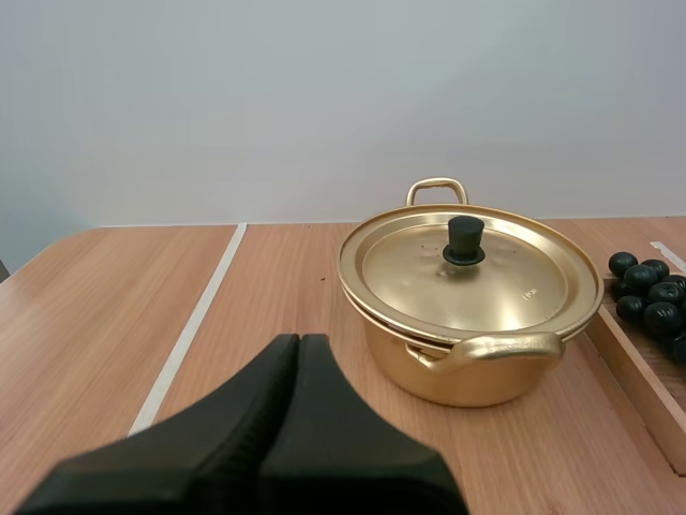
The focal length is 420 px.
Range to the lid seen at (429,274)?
26.8 centimetres.

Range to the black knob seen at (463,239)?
26.5 centimetres.

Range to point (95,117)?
43.9 centimetres.

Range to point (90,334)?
34.2 centimetres.

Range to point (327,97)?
42.4 centimetres.

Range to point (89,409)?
27.6 centimetres.

